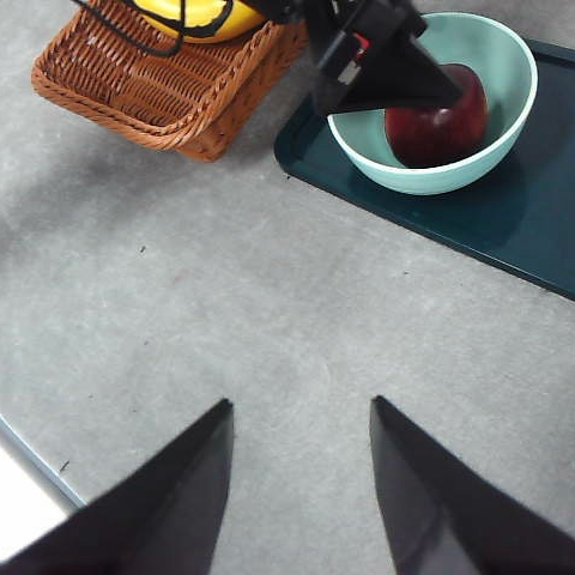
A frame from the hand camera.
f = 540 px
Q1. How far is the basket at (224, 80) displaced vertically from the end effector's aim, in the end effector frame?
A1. 69 mm up

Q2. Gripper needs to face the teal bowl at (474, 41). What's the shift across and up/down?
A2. 108 mm to the right, 92 mm up

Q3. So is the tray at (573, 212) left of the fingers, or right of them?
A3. right

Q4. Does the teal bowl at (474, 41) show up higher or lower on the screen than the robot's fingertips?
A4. higher

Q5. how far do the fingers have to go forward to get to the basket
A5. 288 mm

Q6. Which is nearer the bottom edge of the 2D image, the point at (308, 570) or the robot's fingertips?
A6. the point at (308, 570)

